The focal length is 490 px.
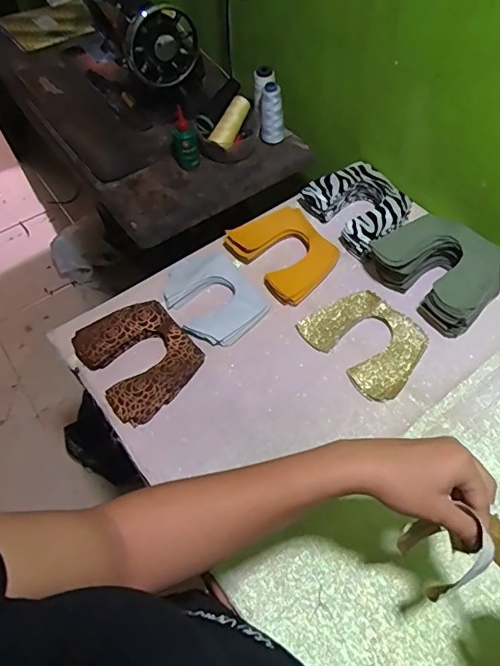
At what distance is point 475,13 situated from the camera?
58.7 centimetres

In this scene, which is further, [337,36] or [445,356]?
[337,36]

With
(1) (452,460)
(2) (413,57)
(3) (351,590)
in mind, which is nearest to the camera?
(1) (452,460)

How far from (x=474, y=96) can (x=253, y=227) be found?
379mm

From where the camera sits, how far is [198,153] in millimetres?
918

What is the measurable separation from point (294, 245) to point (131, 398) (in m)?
0.359

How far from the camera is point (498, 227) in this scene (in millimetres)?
710

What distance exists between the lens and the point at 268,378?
2.221 ft

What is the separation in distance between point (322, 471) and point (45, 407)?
1.355 m

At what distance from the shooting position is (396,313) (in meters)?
0.705

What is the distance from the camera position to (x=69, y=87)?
3.529ft

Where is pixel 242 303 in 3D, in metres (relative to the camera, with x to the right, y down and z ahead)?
(-0.009, -0.046, 0.742)

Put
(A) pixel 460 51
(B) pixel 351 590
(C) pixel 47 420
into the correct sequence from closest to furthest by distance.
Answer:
(B) pixel 351 590 → (A) pixel 460 51 → (C) pixel 47 420

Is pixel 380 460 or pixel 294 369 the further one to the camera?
pixel 294 369

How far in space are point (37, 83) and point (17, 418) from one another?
3.081 ft

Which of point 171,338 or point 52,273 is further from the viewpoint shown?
point 52,273

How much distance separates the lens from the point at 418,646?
505 millimetres

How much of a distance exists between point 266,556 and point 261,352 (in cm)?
26.0

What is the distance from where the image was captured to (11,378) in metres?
1.634

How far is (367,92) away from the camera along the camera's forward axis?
80.9 centimetres

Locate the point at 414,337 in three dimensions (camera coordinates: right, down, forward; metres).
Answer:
(0.234, 0.005, 0.684)

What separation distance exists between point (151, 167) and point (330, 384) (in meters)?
0.569

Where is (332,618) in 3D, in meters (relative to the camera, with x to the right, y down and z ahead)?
(0.088, 0.295, 0.528)
